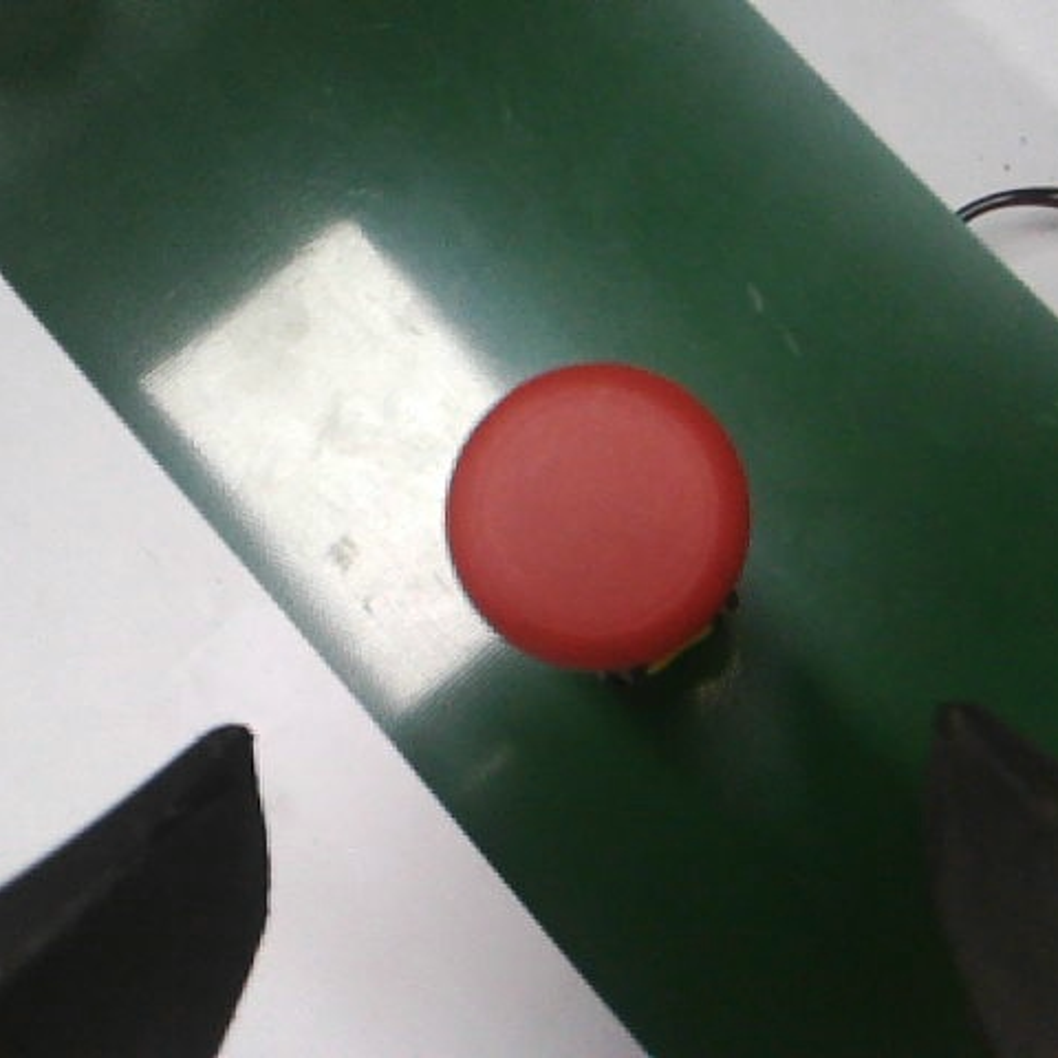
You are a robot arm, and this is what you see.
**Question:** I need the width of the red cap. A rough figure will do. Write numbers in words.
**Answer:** Three centimetres.

